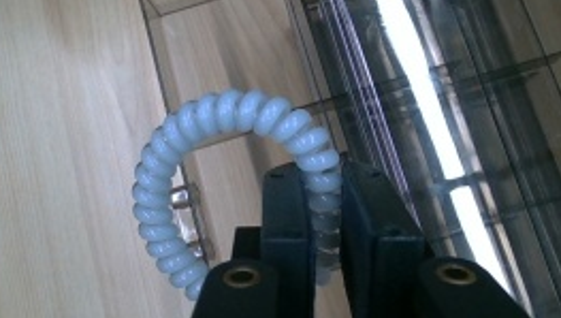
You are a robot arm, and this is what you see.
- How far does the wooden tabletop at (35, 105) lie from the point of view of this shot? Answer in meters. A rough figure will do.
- ~0.30 meters
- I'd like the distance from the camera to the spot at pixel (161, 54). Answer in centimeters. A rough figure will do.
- ~30 centimeters
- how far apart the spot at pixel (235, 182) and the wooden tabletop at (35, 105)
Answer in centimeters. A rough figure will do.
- ~14 centimeters
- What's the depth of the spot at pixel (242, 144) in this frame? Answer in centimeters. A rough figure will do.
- ~30 centimeters
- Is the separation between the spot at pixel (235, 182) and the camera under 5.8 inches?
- no
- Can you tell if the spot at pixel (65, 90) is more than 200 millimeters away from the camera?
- yes
